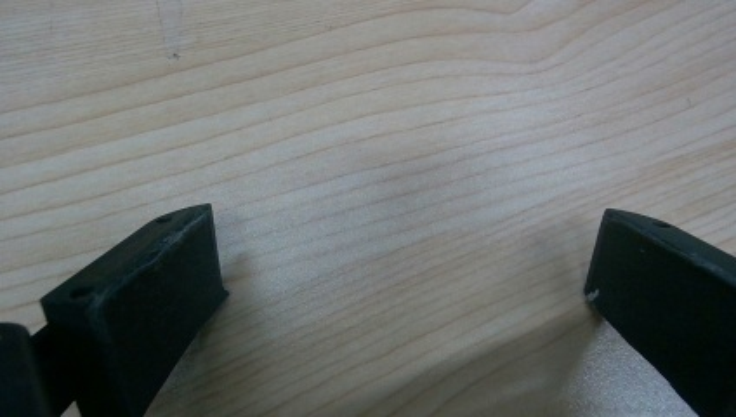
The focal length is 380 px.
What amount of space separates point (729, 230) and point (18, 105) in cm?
25.0

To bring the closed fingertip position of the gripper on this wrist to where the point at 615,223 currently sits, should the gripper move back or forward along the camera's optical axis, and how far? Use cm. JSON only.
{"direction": "back", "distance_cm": 3.0}

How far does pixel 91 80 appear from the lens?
134 mm

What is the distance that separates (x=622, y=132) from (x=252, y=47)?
5.59 inches

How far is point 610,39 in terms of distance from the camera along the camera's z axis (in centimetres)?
15.1

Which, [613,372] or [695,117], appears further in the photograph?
[695,117]

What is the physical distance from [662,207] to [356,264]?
0.11m

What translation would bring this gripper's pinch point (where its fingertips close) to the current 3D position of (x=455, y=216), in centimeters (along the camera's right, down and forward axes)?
(1.9, -0.5, 1.1)

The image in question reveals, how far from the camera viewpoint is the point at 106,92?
133 millimetres

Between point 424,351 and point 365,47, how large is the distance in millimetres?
111

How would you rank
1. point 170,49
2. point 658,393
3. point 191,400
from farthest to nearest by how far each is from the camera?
point 170,49 > point 658,393 > point 191,400

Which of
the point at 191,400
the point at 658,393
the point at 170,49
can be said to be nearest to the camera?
the point at 191,400

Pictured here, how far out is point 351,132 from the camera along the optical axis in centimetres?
13.2

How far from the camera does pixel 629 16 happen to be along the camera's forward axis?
153mm

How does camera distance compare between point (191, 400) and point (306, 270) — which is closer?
point (191, 400)

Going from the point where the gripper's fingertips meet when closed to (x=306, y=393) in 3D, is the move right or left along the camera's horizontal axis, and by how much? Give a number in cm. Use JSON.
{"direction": "left", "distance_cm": 2.7}

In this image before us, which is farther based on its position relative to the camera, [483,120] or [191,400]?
[483,120]

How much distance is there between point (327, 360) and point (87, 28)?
0.15 m

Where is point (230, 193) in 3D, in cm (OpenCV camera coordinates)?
(-4.5, -0.5, 12.2)

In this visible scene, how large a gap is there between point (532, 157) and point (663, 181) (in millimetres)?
48

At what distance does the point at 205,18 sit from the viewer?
5.76 inches

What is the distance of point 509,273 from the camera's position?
0.12 metres

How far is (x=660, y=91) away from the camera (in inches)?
5.73

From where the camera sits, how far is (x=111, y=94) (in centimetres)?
13.3

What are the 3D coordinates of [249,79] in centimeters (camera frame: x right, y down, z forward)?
(-4.3, -4.7, 13.7)

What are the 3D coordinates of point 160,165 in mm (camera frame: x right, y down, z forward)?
(-68, -14, 124)

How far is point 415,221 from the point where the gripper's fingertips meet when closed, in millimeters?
11
